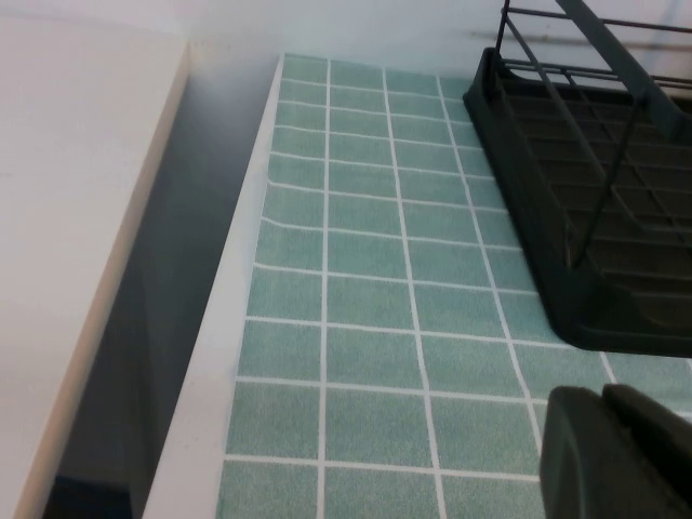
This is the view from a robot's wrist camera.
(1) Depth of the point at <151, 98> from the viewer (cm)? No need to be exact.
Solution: 51 centimetres
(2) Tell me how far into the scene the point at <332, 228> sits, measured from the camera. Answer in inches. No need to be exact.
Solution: 16 inches
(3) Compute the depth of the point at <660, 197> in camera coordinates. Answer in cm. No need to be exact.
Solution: 47 centimetres
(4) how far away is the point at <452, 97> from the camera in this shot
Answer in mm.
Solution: 583 millimetres
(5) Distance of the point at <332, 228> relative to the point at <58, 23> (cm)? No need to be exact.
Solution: 36 centimetres
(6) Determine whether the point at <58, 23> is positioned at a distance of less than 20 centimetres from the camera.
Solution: Nope
